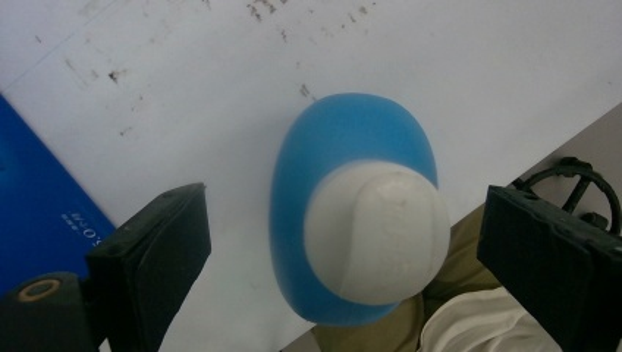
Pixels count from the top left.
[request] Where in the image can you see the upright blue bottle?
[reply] (352,191)
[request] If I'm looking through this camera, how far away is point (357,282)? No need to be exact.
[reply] Around 0.07 meters.
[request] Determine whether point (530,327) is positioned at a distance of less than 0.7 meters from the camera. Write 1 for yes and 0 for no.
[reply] 1
